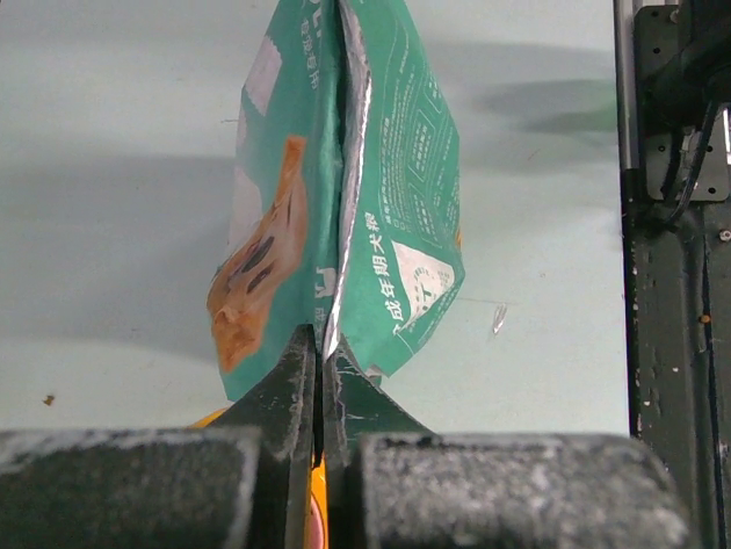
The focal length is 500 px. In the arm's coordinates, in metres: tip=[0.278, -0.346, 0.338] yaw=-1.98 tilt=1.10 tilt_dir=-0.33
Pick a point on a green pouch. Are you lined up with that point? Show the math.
Green pouch: pixel (344, 260)
Spot straight below the gripper: (379, 370)
Offset right in the picture ≈ 0.010 m, after correcting for the viewing angle (in raw pixels, the point is left of the landing spot)
Offset up in the picture ≈ 0.019 m
Picture right, in the arm's axes = (cos(yaw), sin(yaw)) = (cos(-1.98), sin(-1.98)) = (-0.398, -0.917)
Picture up, in the arm's axes = (-sin(yaw), cos(yaw)) = (0.917, -0.398)
Move = offset right × picture right + offset up × picture up = 0.010 × (-0.398, -0.917) + 0.019 × (0.917, -0.398) = (0.013, -0.017) m
Target = tip + move = (0.278, -0.346) + (0.013, -0.017) = (0.291, -0.363) m
Length of the move = √(0.013² + (-0.017)²) = 0.021 m
Lined up (within 0.02 m)? 0.021 ≥ 0.02, so no
